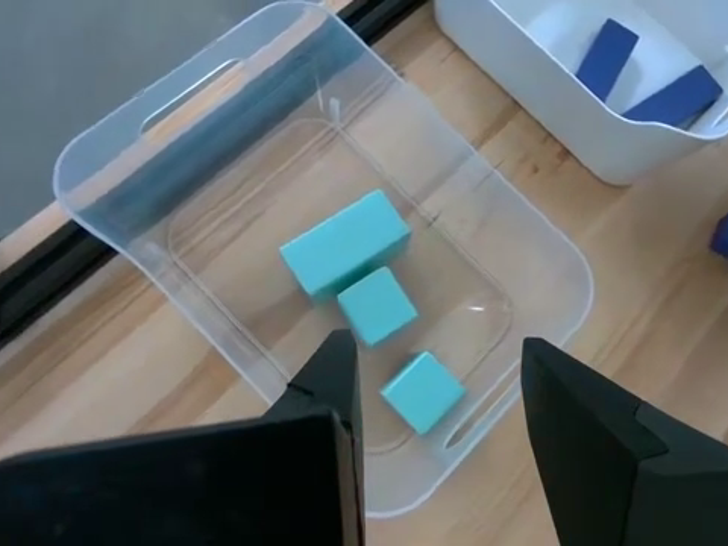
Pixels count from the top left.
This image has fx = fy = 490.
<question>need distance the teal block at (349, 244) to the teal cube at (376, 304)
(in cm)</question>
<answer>My estimate is 3 cm.</answer>
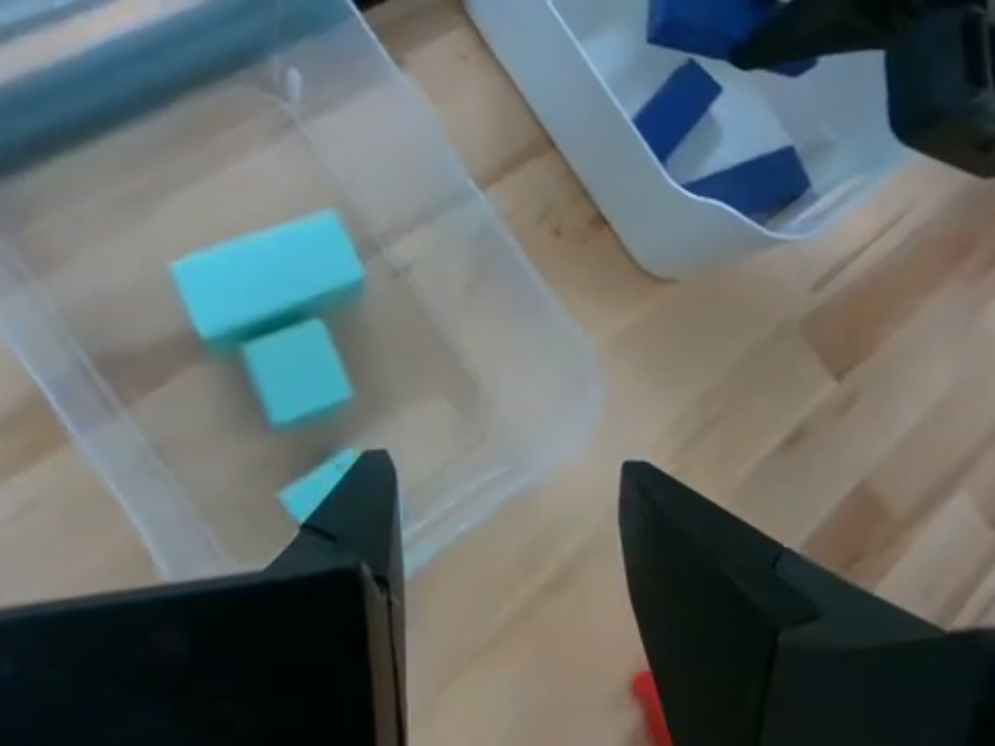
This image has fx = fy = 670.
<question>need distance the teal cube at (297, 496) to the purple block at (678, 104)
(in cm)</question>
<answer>My estimate is 25 cm.</answer>
